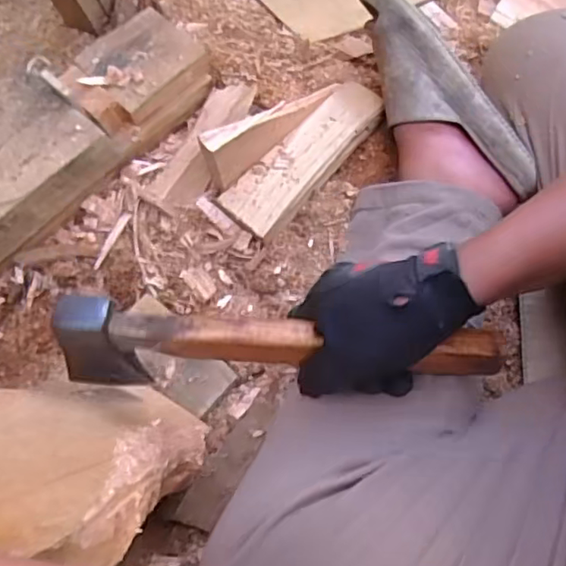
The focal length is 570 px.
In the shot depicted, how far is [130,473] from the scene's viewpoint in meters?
0.399

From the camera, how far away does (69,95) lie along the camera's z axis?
0.570 m

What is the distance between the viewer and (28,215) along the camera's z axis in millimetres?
582

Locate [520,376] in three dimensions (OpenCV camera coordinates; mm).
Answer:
(246, 94, 568)

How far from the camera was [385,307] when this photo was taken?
38.9cm

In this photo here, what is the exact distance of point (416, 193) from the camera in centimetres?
56.1

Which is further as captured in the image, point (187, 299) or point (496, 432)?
point (187, 299)

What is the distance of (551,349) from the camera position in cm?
55.6

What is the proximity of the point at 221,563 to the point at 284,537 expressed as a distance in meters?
0.044

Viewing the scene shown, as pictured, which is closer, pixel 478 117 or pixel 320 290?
pixel 320 290

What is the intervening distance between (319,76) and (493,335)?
1.353ft

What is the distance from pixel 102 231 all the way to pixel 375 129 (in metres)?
0.314

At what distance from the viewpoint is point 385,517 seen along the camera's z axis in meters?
0.379

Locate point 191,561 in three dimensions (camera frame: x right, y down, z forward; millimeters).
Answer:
(-67, 229, 542)

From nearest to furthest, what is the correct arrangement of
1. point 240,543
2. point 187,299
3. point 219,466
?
point 240,543, point 219,466, point 187,299

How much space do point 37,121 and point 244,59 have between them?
0.238 m

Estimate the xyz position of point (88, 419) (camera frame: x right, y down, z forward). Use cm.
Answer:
(-12.1, 8.5, 42.6)

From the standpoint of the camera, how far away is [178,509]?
0.534 meters

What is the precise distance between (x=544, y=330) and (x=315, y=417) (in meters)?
0.276

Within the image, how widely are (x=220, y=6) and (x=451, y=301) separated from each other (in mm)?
620

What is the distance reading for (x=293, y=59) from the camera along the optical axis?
703mm

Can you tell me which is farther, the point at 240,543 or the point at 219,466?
the point at 219,466

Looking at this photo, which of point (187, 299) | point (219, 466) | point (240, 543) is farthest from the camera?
point (187, 299)
